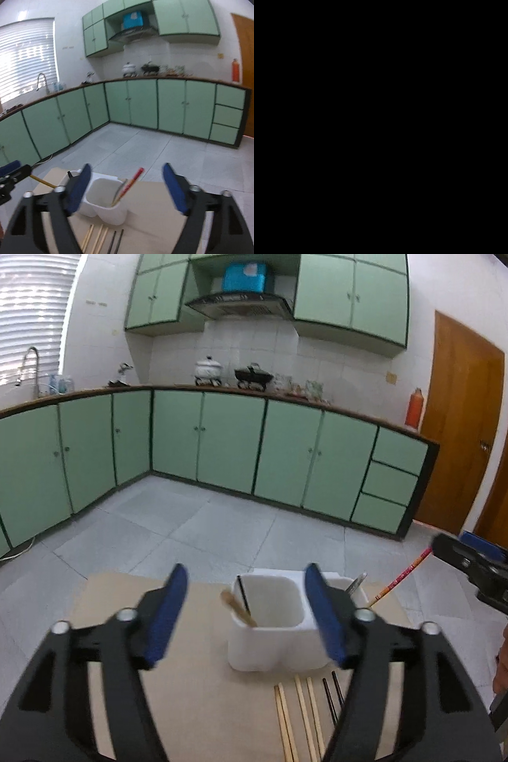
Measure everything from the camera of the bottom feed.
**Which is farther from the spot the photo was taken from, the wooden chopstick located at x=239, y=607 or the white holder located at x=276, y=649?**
The white holder

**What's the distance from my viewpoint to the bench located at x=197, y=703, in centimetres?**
20.6 cm

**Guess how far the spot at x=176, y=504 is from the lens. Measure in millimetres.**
1610 mm

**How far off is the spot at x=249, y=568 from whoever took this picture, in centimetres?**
116.9 cm

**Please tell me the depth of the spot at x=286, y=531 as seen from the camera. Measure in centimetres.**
151.9 cm

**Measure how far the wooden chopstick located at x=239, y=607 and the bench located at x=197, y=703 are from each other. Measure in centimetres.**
17.3 cm

